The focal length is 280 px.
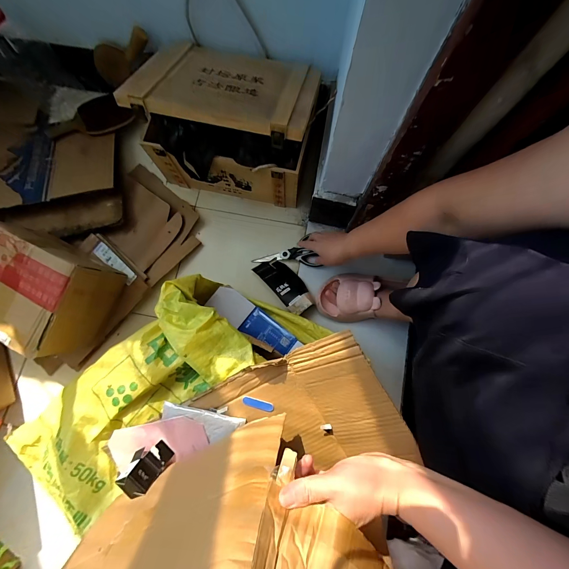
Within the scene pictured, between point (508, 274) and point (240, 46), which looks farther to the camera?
point (240, 46)

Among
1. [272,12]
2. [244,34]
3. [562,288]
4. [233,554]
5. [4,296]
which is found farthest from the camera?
[244,34]

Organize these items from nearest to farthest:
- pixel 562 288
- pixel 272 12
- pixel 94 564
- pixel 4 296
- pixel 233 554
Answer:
pixel 562 288 < pixel 233 554 < pixel 94 564 < pixel 272 12 < pixel 4 296

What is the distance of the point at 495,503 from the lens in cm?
24.8

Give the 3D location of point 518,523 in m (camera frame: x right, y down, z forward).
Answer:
(0.194, 0.198, 0.230)

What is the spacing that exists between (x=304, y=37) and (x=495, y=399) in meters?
0.593

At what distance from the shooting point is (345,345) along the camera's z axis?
36.2cm

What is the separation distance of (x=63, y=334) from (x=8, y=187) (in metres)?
0.436

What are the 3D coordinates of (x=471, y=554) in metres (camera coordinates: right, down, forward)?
(0.145, 0.209, 0.215)

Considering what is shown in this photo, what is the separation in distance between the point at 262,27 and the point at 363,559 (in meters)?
0.780

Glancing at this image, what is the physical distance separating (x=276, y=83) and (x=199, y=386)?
0.582 metres

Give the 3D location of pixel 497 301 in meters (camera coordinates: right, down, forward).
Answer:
(0.170, 0.014, 0.222)

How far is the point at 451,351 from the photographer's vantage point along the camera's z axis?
0.267 metres

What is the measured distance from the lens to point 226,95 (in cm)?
53.0

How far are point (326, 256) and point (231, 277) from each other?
0.844 ft

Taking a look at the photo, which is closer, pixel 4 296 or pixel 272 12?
pixel 272 12

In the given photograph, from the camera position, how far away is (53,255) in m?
0.509

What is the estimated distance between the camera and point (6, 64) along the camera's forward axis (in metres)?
0.639

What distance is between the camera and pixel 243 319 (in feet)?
2.072

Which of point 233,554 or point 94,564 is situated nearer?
point 233,554

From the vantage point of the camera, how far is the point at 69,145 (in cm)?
74.3

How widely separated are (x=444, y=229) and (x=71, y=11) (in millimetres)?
1046

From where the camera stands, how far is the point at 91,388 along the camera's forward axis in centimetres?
47.6
